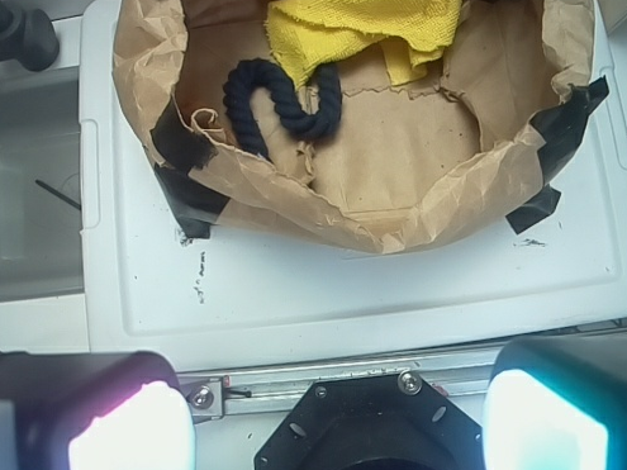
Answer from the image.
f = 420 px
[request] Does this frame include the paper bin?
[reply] Yes
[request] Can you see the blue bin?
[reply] No
